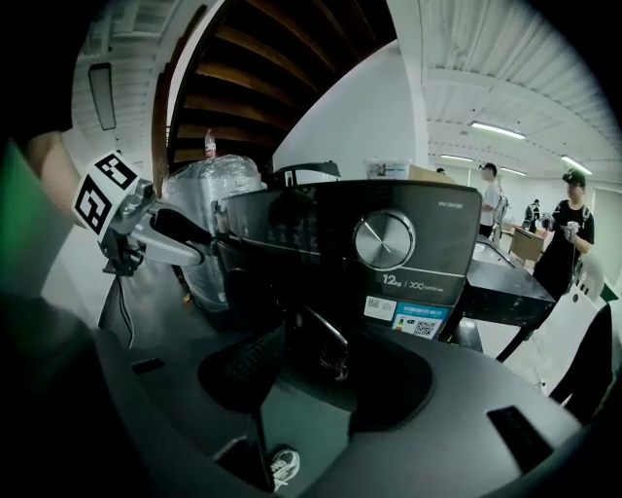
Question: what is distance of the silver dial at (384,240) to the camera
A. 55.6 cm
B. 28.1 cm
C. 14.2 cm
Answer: C. 14.2 cm

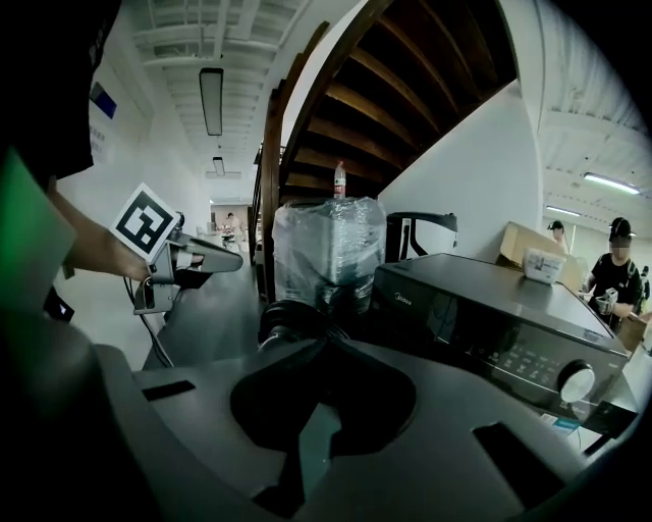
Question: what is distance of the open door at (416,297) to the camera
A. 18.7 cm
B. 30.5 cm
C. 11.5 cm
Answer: B. 30.5 cm

